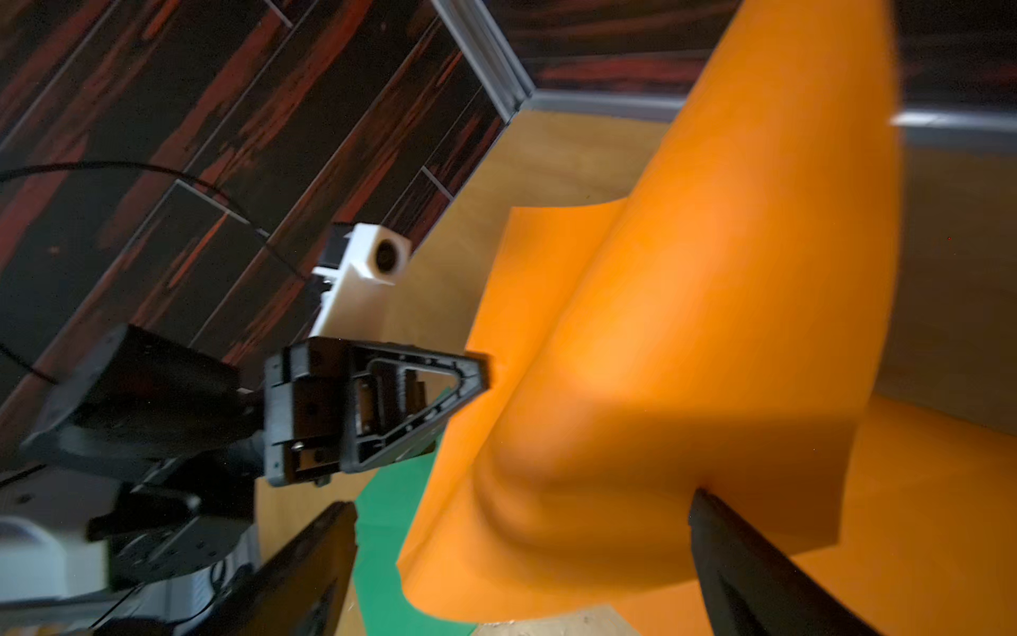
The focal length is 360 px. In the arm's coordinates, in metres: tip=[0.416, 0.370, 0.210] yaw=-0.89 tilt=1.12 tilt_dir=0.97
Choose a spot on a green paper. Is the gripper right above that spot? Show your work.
Green paper: pixel (390, 497)
Going straight down, the gripper lands at: (668, 548)
Error right in the picture ≈ -0.284 m
Error up in the picture ≈ 0.048 m
Picture right, in the arm's axes = (cos(yaw), sin(yaw)) = (cos(-0.89), sin(-0.89)) = (0.629, -0.777)
Picture up, in the arm's axes = (-sin(yaw), cos(yaw)) = (0.777, 0.629)
Move = error right × picture right + error up × picture up = -0.284 × (0.629, -0.777) + 0.048 × (0.777, 0.629) = (-0.141, 0.251) m
Target = tip + move = (0.416, 0.370) + (-0.141, 0.251) = (0.275, 0.621) m
Length of the move = √((-0.141)² + 0.251²) = 0.288 m
Lined up (within 0.02 m)? 0.288 ≥ 0.02, so no
